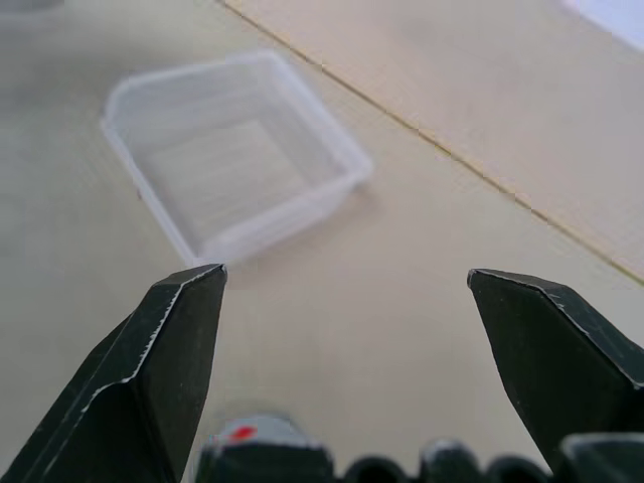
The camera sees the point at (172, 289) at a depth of 7.4 centimeters.
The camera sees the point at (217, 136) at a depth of 25.3 centimeters.
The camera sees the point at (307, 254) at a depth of 22.6 centimeters.
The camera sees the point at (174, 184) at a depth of 22.5 centimeters.
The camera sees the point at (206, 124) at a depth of 25.5 centimeters.
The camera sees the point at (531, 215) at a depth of 30.6 centimeters.
